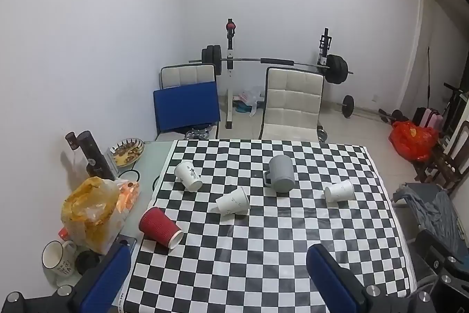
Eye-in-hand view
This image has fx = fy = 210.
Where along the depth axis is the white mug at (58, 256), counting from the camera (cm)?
About 49.9 centimeters

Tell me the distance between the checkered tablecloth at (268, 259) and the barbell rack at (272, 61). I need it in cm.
About 195.9 centimeters

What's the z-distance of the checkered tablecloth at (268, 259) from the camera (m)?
About 0.559 meters

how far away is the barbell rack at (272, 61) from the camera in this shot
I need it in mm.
About 1846 millimeters

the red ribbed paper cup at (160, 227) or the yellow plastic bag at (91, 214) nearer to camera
The yellow plastic bag

